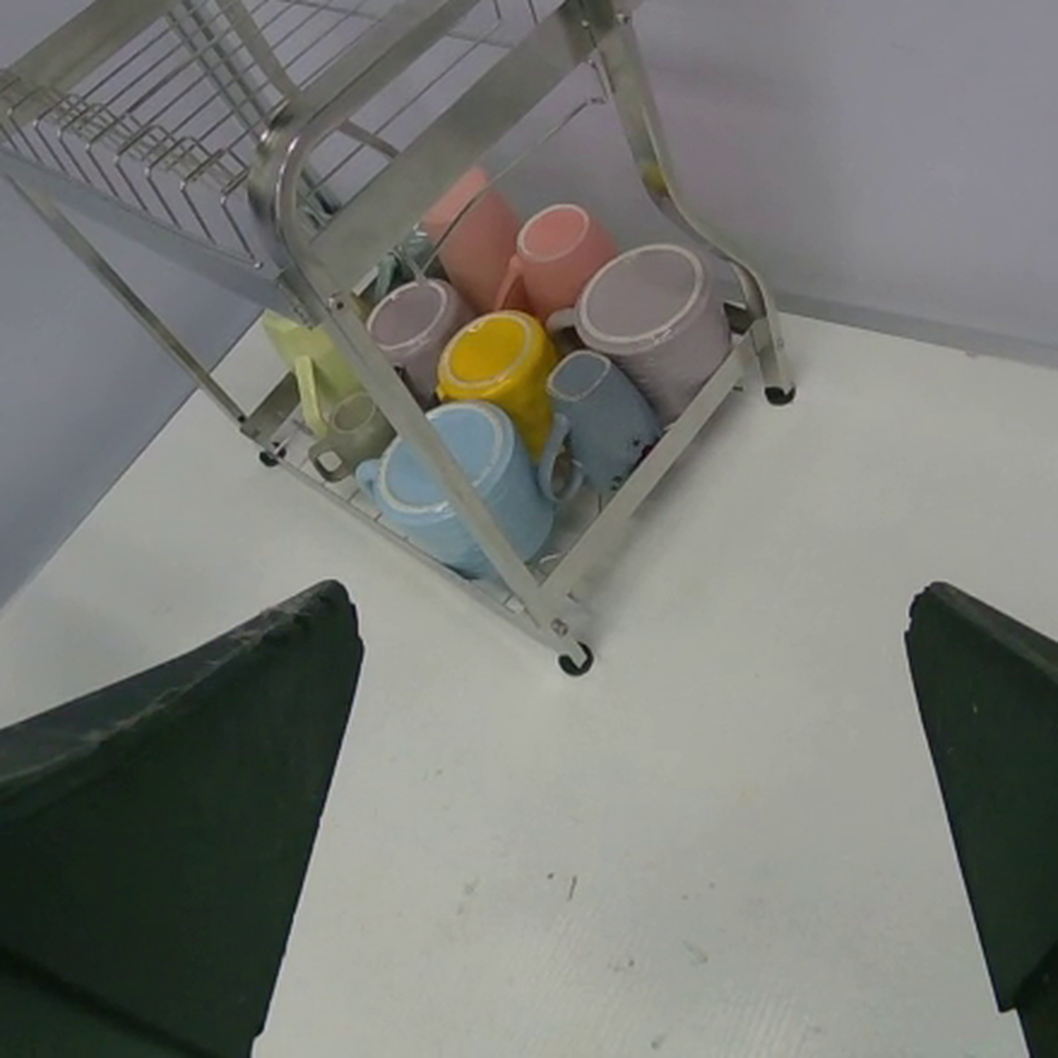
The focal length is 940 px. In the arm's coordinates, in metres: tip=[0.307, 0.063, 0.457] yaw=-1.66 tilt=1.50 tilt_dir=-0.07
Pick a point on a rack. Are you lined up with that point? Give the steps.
Rack: pixel (321, 97)
Spot straight below the gripper: (856, 978)
Error right in the image ≈ -0.125 m
Error up in the image ≈ 0.231 m
Image right, in the arm's axes = (cos(yaw), sin(yaw)) = (cos(-1.66), sin(-1.66)) = (-0.089, -0.996)
Image up, in the arm's axes = (-sin(yaw), cos(yaw)) = (0.996, -0.089)
Move = error right × image right + error up × image up = -0.125 × (-0.089, -0.996) + 0.231 × (0.996, -0.089) = (0.241, 0.104) m
New position = tip + move = (0.307, 0.063) + (0.241, 0.104) = (0.548, 0.167) m
Distance to move = √(0.241² + 0.104²) = 0.262 m
Lined up (within 0.02 m)? 0.262 ≥ 0.02, so no
